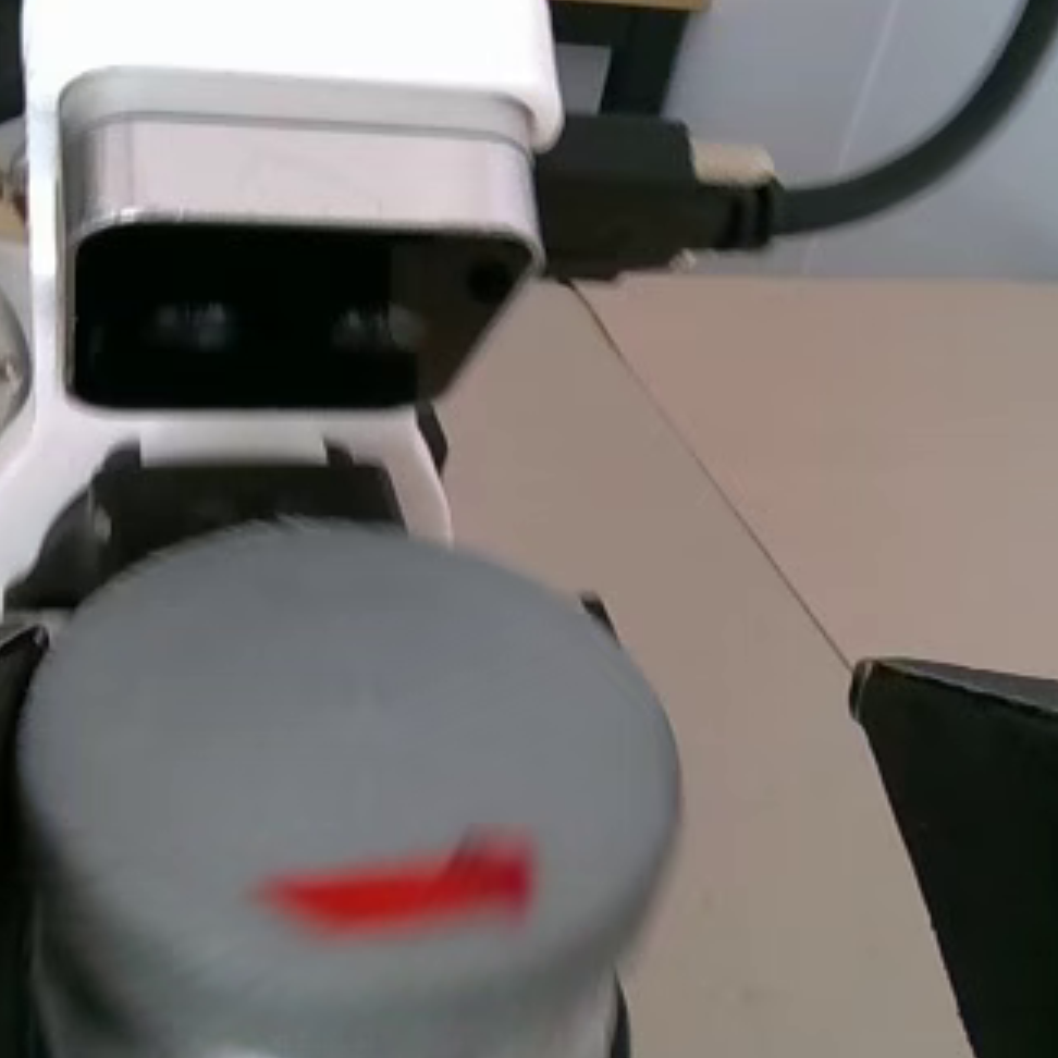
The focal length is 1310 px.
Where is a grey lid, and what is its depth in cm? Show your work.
Location: (351, 782)
Endpoints: (24, 790), (677, 790)
Size in pixels = 677 - 24 = 653 px
Physical size ≈ 4.4 cm
Distance from the camera = focal length · physical size / size in pixels = 1310 · 4.4 / 653 = 8.8 cm
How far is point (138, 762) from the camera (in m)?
0.087
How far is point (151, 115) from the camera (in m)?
0.104
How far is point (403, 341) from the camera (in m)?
0.124
